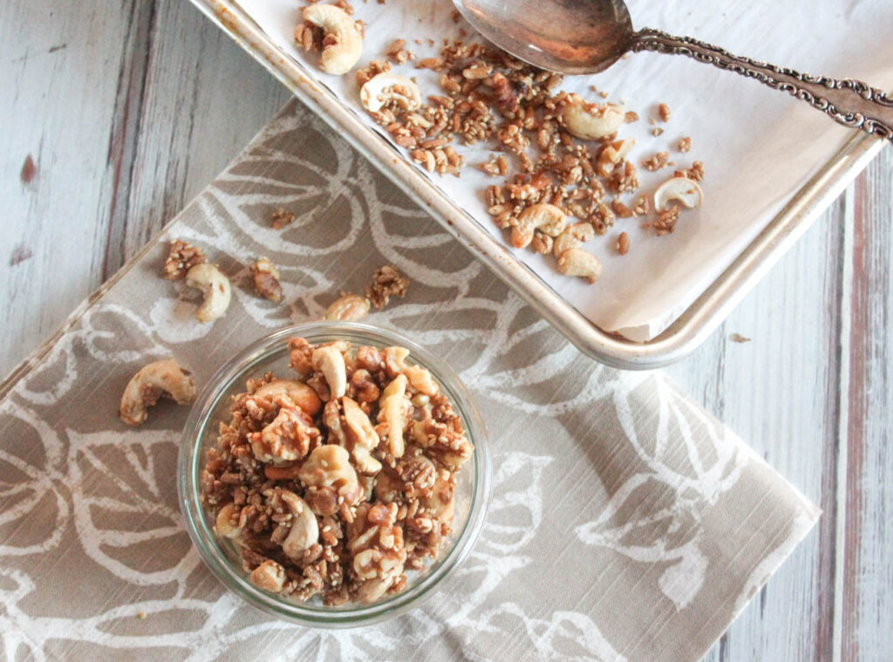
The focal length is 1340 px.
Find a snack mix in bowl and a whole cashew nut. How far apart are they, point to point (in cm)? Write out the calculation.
Snack mix in bowl: pixel (336, 474), depth ≈ 41.3 cm
Whole cashew nut: pixel (395, 413), depth ≈ 42.3 cm
Difference across the image ≈ 2.5 cm
Depth difference = 42.3 - 41.3 = 1.0 cm
Straight-line distance = sqrt(difference across the image^2 + depth difference^2) = sqrt(2.5^2 + 1.0^2) = 2.7 cm
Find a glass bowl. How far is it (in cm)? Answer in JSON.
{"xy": [279, 365], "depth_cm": 46.1}
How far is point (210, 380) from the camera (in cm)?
45.6
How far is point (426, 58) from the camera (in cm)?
46.7
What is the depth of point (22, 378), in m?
0.464
